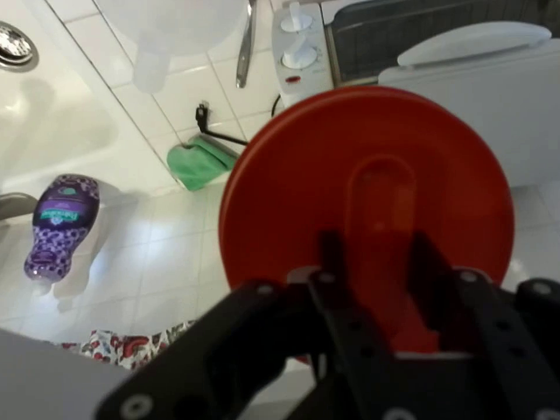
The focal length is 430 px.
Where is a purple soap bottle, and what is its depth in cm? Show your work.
Position in the image: (63, 227)
Edge pixels: (32, 213), (83, 240)
Size in pixels = √((83 - 32)² + (240 - 213)²) = 58 px
True size ≈ 9.8 cm
Depth = focal length · true size / size in pixels = 430 · 9.8 / 58 = 72.7 cm
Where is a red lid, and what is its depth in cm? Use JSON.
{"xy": [296, 175], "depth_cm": 15.3}
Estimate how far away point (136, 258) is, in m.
0.79
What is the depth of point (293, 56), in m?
0.47
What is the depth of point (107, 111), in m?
0.71
